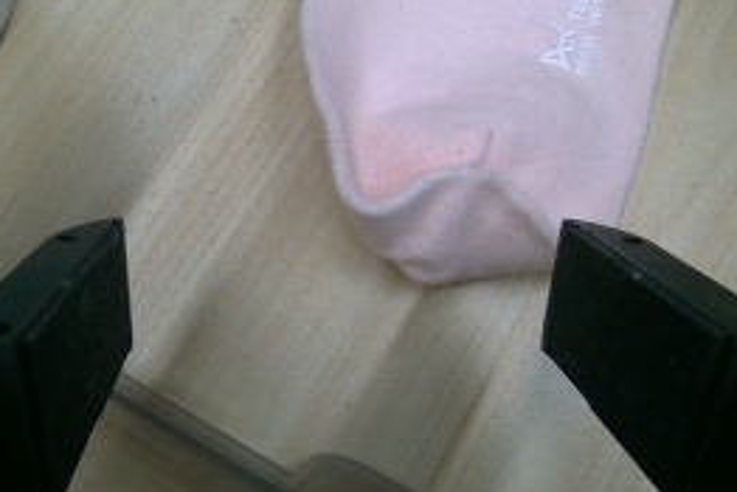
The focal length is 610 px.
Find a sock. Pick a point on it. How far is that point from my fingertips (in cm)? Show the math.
Where the fingertips would meet: at (352, 269), depth ≈ 11.2 cm
Sock: at (488, 77), depth ≈ 13.5 cm
Ahead = object depth - fingertip depth = 13.5 - 11.2 = 2.3 cm
Right of the fingertips ≈ 3.2 cm
Down from the fingertips ≈ -4.2 cm
Distance = √(ahead² + right² + down²) = √(2.3² + 3.2² + (-4.2)²) = 5.8 cm
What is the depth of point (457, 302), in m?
0.123
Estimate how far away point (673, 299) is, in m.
0.072
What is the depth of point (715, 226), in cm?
12.9
